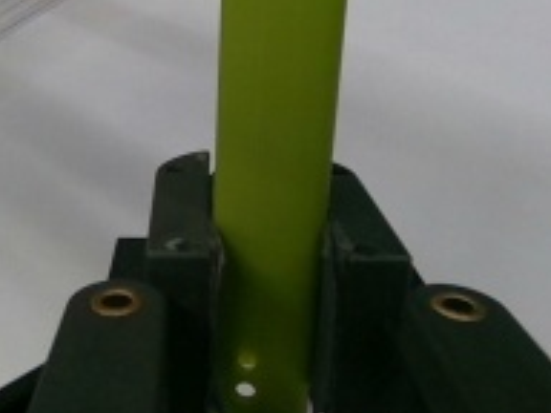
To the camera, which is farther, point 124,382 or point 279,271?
point 279,271

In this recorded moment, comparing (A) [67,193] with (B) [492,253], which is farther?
(A) [67,193]

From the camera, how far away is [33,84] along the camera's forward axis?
10.55 inches

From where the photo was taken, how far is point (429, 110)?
24.6cm

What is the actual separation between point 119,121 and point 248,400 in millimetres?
182

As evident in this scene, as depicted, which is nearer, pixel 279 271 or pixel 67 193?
pixel 279 271

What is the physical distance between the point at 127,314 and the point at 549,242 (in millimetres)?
169

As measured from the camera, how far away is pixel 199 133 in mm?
242

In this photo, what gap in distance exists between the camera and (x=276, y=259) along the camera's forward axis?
0.274 feet

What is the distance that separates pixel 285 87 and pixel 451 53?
21.1 centimetres

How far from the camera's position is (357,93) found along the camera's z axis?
0.835 feet

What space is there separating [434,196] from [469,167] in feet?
0.061

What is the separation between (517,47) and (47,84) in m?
0.202

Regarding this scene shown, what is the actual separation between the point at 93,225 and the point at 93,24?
13.0 centimetres

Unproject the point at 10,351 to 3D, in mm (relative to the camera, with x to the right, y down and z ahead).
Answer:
(-81, 44, 184)

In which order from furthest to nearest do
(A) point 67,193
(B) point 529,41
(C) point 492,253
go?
(B) point 529,41 > (A) point 67,193 > (C) point 492,253

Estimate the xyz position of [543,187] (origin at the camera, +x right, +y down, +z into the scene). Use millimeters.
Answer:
(87, -7, 219)

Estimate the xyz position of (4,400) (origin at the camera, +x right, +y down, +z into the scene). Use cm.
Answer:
(-2.8, 2.0, 6.3)

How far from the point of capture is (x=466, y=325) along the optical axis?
0.070 m

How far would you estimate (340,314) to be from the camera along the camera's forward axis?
0.079 meters

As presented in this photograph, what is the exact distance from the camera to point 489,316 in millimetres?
72

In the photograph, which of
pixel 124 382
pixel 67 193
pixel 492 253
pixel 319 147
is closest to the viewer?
pixel 124 382

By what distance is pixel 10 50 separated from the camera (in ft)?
0.937
